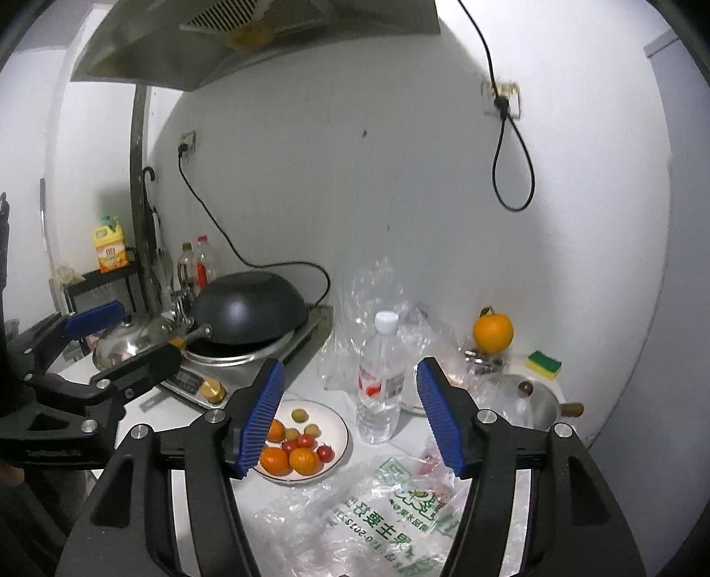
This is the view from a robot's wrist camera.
Question: The plate at [339, 429] — depth?
Answer: ~41.2 cm

Question: does pixel [262, 401] sit further than 10 cm away from the lens
True or false?
Answer: False

Question: Give me the depth of pixel [181, 465].
Answer: ~5.3 cm

Question: In three-dimensional space, how far apart are pixel [402, 181] and the plate at [339, 429]?
Answer: ~54.0 cm

Question: If I drew a straight line from pixel [551, 332] to pixel [262, 401], how long would it be?
Answer: ~74.1 cm

Question: Tell me the distance from the viewpoint to pixel [551, 332].
Answer: ~57.9 cm

